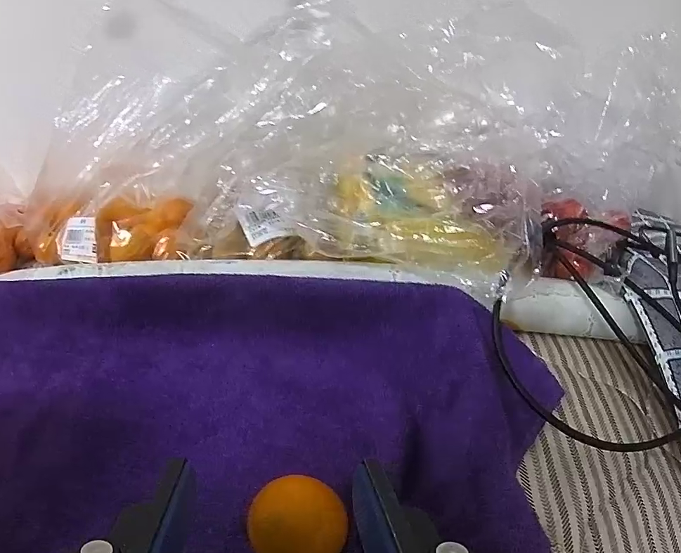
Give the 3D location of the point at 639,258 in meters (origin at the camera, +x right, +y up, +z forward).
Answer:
(0.206, 0.024, 0.247)

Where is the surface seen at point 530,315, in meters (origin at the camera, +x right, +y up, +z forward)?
(0.111, -0.018, 0.234)

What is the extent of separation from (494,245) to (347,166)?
107 mm

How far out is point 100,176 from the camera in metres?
0.312

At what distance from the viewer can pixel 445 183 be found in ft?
0.803

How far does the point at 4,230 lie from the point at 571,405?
0.477 m

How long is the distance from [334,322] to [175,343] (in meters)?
0.089

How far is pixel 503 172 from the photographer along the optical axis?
222 millimetres

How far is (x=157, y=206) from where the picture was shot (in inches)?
12.32

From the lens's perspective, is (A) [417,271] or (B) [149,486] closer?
(B) [149,486]

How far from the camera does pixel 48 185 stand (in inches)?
12.52

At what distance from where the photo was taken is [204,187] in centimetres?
31.2

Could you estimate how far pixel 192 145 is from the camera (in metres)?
0.306

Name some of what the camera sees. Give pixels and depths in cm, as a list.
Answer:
- purple towel [238,367]: 21.3 cm

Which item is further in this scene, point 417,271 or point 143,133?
point 143,133

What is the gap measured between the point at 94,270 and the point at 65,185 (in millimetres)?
131

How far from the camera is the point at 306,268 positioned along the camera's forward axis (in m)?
0.241
